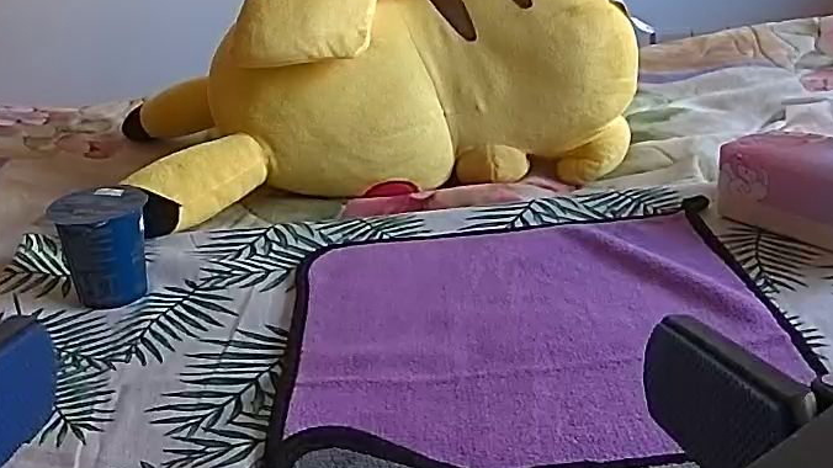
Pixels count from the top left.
From the image, the width of the blue cup is estimated at 2.1 in.
The length of the blue cup is about 3.1 in.
Going straight from the yellow plush toy at pixel x=422, y=59 to the leaf-print cloth at pixel x=176, y=341 covers 13.6 in.
The depth of the purple towel is 19.8 in.
In camera coordinates, the tissue pack has a depth of 21.5 in.
